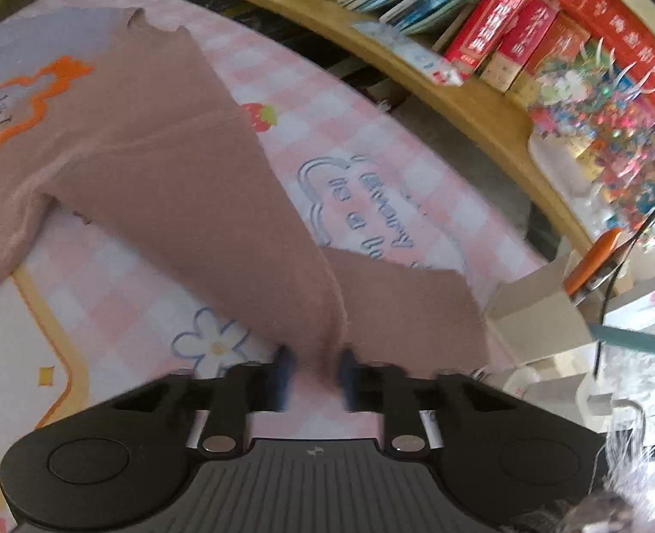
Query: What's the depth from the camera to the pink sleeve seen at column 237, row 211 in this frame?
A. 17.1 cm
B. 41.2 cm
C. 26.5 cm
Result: A
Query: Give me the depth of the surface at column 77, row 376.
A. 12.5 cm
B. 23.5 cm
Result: A
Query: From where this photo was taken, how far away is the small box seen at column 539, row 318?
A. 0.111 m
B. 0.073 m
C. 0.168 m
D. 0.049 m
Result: C
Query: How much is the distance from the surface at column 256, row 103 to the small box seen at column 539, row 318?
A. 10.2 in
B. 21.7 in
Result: A
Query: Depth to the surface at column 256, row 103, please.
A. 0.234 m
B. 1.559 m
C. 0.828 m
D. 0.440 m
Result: A
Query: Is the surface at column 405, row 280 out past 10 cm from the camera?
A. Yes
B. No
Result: A
